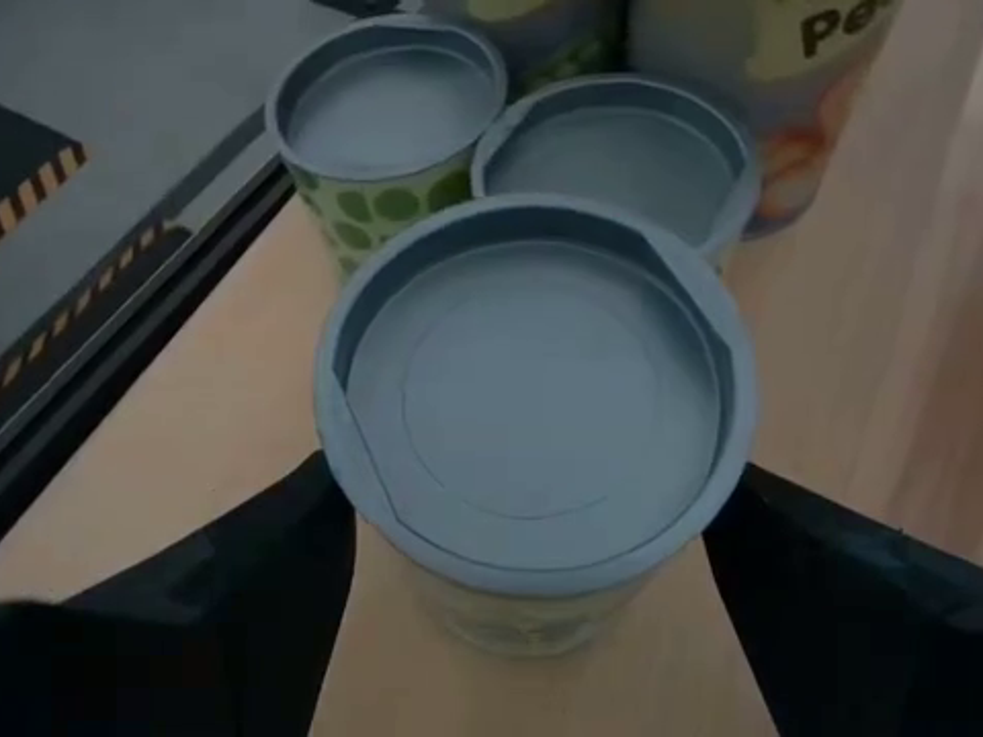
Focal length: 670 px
* **measured depth of the can seen at (533, 369):** 3.8 inches
* **width across the can seen at (533, 369):** 2.3 inches
